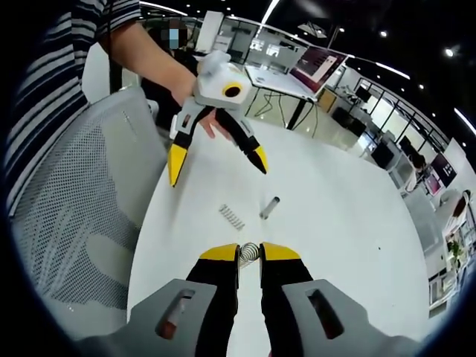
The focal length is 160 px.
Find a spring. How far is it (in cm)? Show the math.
Pixel: (225, 211)
Opposite edges: (221, 206), (242, 228)
Apparent size = sqrt((242 - 221)**2 + (228 - 206)**2) = 30 px
Actual size ~ 5.4 cm
Distance = focal length * actual size / apparent size = 160 * 5.4 / 30 = 28.8 cm
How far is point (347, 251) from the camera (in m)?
0.277
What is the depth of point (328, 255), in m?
0.262
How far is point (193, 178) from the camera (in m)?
0.302
